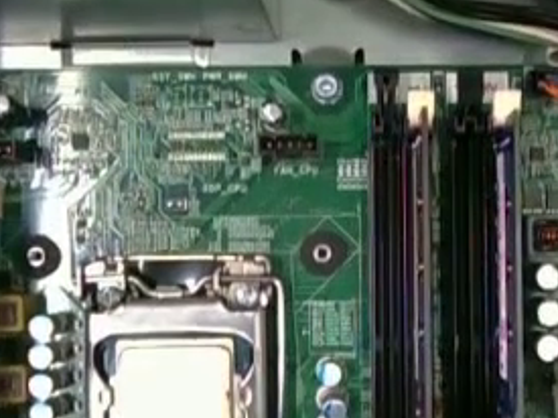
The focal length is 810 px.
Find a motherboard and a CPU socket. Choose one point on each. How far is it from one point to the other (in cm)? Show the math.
Motherboard: at (114, 354), depth ≈ 20.7 cm
CPU socket: at (183, 329), depth ≈ 20.7 cm
Gap in the image plane ≈ 1.9 cm
Depth gap = 20.7 - 20.7 = 0.0 cm
Straight-line distance = √(gap in the image plane² + depth gap²) = √(1.9² + 0.0²) = 1.9 cm
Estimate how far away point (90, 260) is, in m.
0.211
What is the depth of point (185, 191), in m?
0.212
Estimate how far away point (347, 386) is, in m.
0.212
